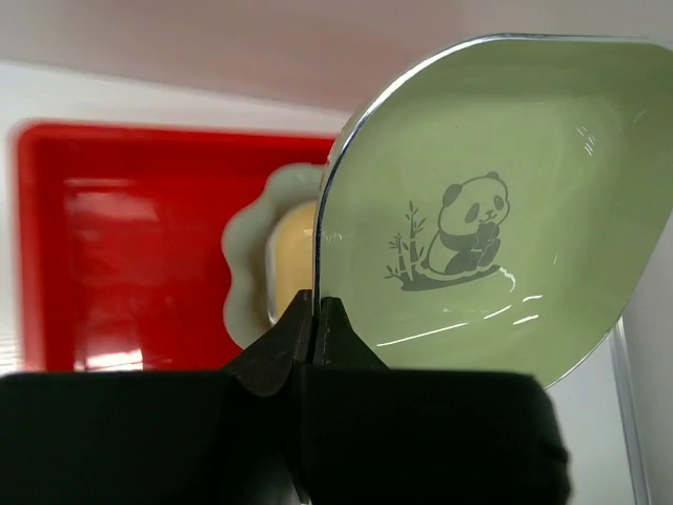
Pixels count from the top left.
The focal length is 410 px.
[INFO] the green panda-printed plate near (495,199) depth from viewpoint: 169 mm
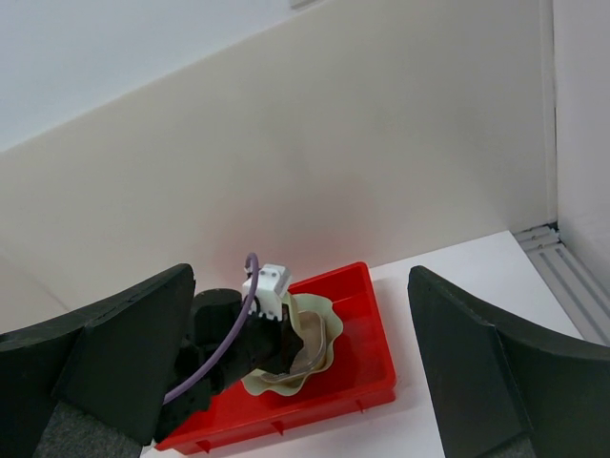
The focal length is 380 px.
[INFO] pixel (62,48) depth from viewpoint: 624 mm
